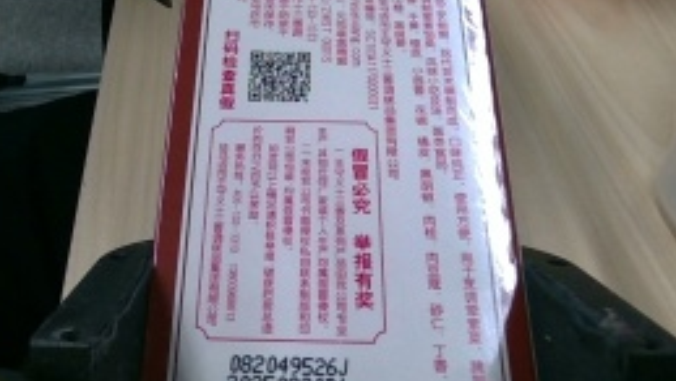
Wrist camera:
Depth estimate for the point at (113,50), please.
[A] 51.2 cm
[B] 27.3 cm
B
Depth estimate for the box at (335,160), please.
[A] 4.2 cm
[B] 2.0 cm
[C] 8.9 cm
C
Depth estimate for the point at (335,129), please.
[A] 14.8 cm
[B] 5.7 cm
[C] 9.2 cm
C
Depth estimate for the point at (403,322), please.
[A] 5.5 cm
[B] 11.1 cm
[C] 7.8 cm
C
Depth estimate for the point at (580,3), please.
[A] 30.5 cm
[B] 98.1 cm
[C] 176.0 cm
[D] 54.7 cm
A
Depth estimate for the point at (377,40), please.
[A] 10.2 cm
[B] 2.8 cm
[C] 19.2 cm
[D] 5.4 cm
A
